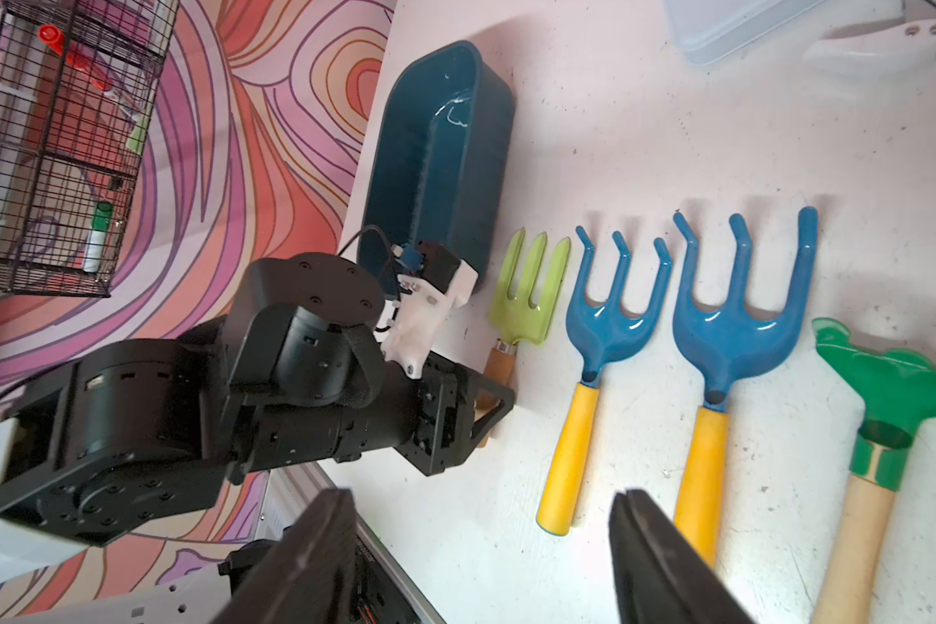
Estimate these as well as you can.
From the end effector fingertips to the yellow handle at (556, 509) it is 25.4 cm.
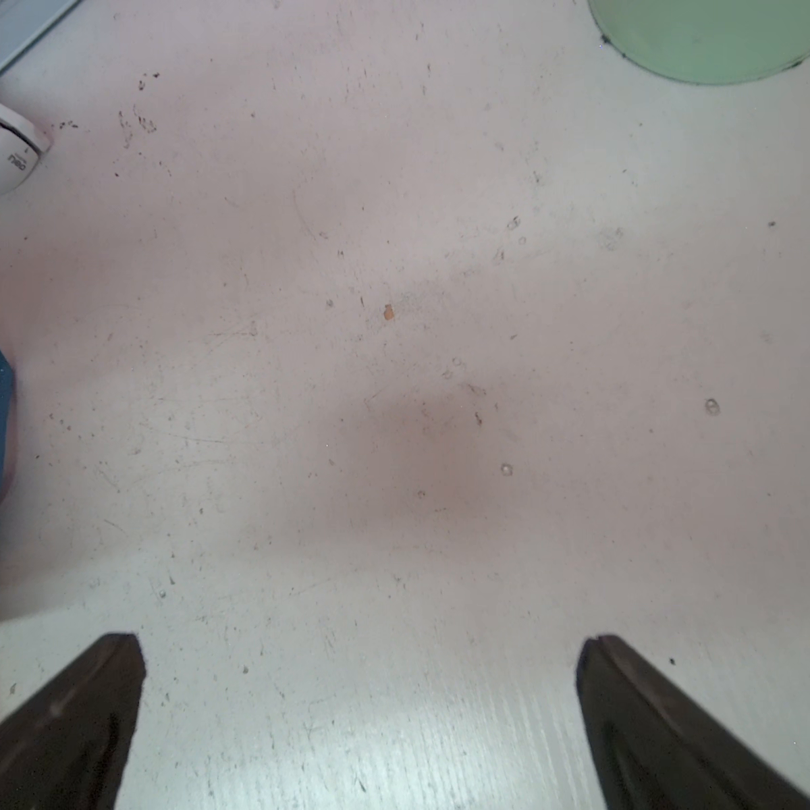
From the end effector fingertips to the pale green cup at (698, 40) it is 24.1 cm.
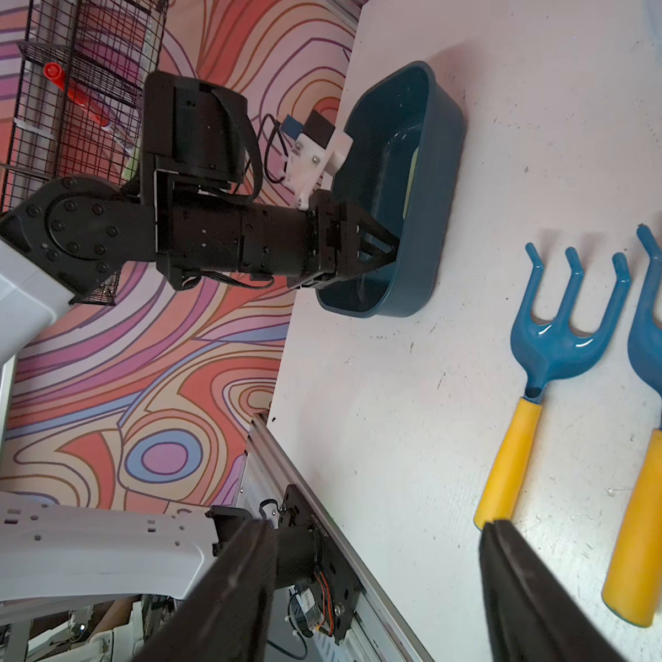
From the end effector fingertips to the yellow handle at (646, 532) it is 19.5 cm.
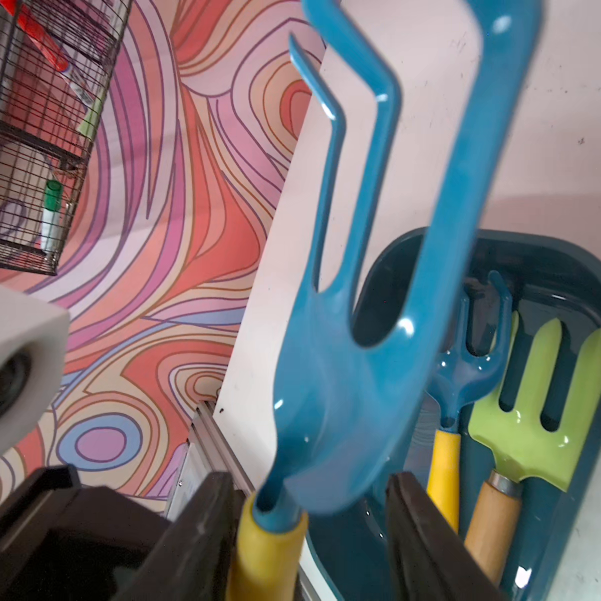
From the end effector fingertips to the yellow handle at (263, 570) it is 2.3 cm.
